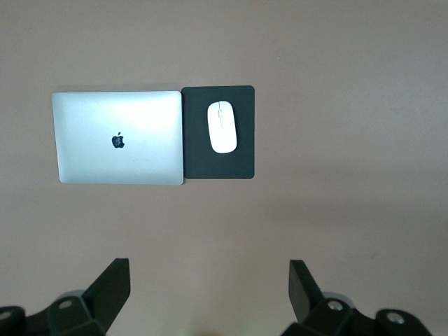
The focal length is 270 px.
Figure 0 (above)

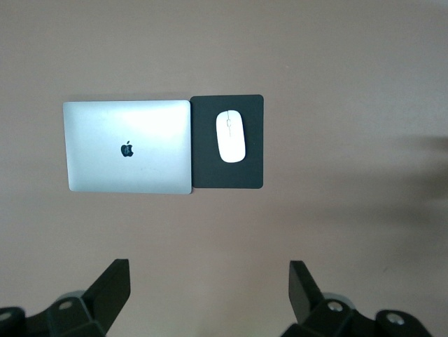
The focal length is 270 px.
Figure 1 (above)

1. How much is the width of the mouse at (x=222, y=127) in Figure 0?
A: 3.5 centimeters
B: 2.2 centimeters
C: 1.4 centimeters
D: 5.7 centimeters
D
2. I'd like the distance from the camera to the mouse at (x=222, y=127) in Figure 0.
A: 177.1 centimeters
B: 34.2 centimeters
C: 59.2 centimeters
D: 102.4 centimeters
C
